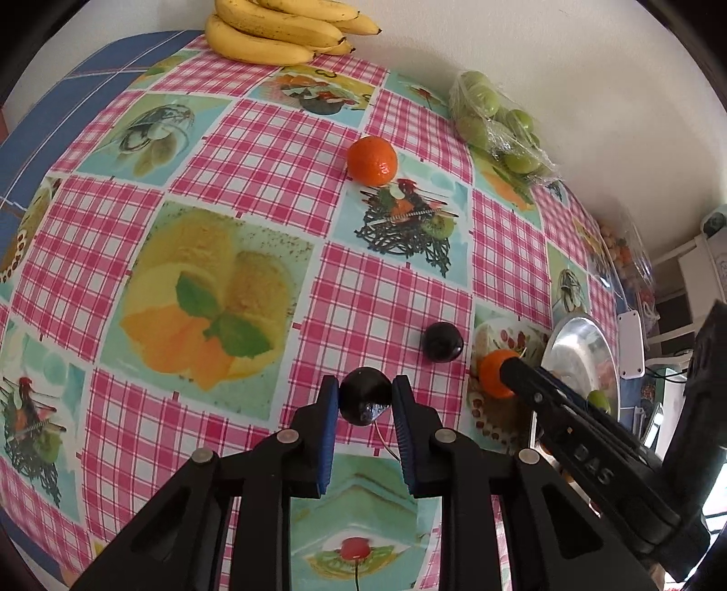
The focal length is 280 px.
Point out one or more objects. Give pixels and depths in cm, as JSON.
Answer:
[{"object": "steel tray", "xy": [573, 346], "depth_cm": 25.3}, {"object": "dark plum", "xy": [366, 396], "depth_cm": 11.6}, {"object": "worktop", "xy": [255, 150], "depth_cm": 17.9}]

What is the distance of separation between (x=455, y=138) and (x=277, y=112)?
0.210 meters

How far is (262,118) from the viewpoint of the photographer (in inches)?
7.44

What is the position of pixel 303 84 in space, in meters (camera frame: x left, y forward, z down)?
(0.062, 0.219, -0.243)

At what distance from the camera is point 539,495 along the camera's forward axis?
0.046 metres

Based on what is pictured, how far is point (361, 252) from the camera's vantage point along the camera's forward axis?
0.189 m

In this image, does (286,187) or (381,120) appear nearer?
(286,187)

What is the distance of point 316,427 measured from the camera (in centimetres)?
8.1

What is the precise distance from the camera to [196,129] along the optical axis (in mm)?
165

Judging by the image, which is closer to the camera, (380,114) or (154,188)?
(154,188)

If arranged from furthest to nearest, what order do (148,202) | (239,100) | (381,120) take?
(381,120)
(239,100)
(148,202)

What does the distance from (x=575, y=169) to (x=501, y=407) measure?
0.463 metres

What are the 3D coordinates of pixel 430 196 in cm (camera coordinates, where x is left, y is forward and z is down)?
(-6.0, 22.9, -10.3)

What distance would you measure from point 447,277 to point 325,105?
203 millimetres

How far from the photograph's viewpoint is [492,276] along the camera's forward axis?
0.761 ft

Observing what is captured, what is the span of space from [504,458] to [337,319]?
0.125 m

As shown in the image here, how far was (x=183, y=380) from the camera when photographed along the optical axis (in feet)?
0.423

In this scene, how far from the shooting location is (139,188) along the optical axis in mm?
139
